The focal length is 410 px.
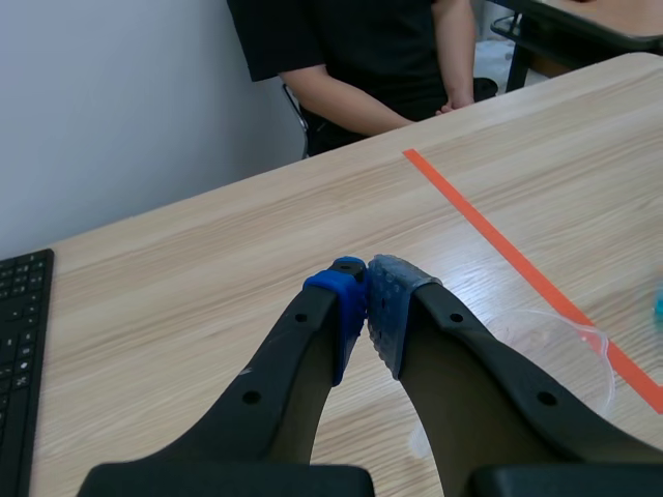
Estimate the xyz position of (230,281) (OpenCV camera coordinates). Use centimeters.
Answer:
(-12.4, 3.0, 48.7)

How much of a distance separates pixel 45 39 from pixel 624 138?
874 mm

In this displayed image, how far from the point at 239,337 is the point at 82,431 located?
168 millimetres

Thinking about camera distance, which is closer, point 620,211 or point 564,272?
point 564,272

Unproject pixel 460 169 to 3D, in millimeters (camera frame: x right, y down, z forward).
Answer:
(180, -125, 582)

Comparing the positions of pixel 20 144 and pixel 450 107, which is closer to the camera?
pixel 20 144

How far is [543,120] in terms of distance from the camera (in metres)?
0.644

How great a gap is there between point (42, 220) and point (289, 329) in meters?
0.772

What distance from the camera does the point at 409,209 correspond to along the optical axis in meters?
0.536

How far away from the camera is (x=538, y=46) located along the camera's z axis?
1216 mm

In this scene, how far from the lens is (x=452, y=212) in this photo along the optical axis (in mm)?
524

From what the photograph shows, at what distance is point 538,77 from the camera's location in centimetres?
150.0

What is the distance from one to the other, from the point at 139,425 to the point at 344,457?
195 millimetres

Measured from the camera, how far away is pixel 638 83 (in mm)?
690

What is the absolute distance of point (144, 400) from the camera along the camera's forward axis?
395 millimetres

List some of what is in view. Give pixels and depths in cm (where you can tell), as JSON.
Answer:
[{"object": "worktop", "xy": [207, 269], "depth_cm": 50.3}, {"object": "empty clear beaker", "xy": [560, 357]}]

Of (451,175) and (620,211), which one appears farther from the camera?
(451,175)

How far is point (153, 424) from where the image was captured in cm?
37.8
